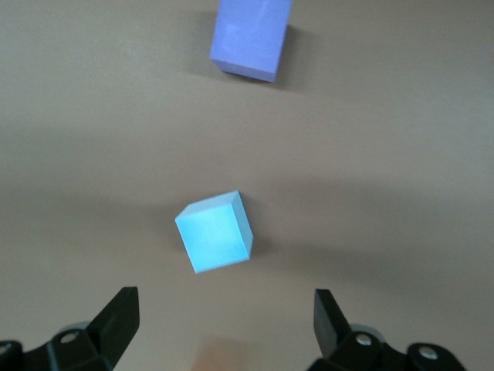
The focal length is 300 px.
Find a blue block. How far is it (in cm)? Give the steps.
Pixel: (251, 26)
Opposite edges: (215, 28), (282, 41)
Size in pixels = √((282 - 215)² + (41 - 28)²) = 68 px
Real size ≈ 6.0 cm
Depth = focal length · real size / size in pixels = 300 · 6.0 / 68 = 26.5 cm
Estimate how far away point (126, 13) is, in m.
0.311
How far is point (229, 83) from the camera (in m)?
0.321
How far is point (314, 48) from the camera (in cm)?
31.0
